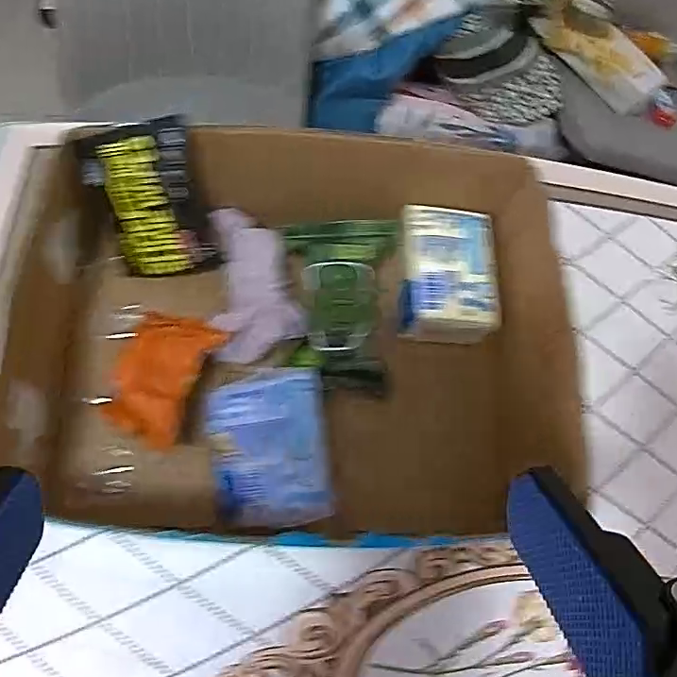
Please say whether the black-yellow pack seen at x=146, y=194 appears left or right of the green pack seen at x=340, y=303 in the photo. left
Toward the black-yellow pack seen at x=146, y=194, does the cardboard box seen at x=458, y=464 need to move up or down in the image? up
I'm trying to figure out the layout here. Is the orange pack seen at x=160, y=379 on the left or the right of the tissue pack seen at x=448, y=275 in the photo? left
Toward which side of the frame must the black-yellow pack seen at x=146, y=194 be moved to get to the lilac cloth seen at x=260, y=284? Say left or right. right
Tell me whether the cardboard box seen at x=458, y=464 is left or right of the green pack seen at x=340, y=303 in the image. right
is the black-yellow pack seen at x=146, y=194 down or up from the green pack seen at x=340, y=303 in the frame up
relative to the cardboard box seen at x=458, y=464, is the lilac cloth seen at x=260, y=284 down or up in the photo up
